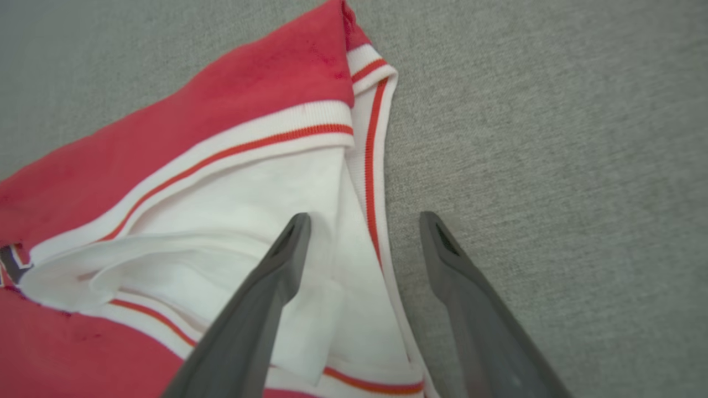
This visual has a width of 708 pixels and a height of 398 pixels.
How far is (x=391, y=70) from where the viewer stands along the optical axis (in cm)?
11.5

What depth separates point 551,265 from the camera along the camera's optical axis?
3.82 inches

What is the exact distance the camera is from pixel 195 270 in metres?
0.120

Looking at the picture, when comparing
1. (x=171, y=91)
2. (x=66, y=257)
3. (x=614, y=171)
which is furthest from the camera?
(x=171, y=91)

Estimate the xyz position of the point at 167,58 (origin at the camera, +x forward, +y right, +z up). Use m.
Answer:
(0.158, -0.110, 0.083)

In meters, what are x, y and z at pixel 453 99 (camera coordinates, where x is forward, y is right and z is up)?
(0.114, 0.042, 0.041)

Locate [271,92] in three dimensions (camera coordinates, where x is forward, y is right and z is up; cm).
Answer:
(11.3, -3.4, 4.4)

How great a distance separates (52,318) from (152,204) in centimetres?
9.6

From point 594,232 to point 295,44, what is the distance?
133 mm

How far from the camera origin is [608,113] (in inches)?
3.94

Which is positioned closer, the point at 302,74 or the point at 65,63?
the point at 302,74

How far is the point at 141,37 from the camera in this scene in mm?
168

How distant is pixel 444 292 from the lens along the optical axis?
85 mm

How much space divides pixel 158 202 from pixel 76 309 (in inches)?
2.90

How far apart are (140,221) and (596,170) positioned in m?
0.196

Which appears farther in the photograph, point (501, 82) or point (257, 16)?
point (257, 16)

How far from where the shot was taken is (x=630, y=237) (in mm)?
93

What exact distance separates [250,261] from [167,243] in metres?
0.041

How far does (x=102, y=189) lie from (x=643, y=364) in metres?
0.245

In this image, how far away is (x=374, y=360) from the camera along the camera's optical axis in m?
0.104

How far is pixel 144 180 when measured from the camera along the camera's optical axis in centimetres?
13.0

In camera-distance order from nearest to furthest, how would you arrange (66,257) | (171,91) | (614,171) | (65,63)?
(614,171) < (66,257) < (171,91) < (65,63)

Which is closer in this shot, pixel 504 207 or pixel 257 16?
pixel 504 207
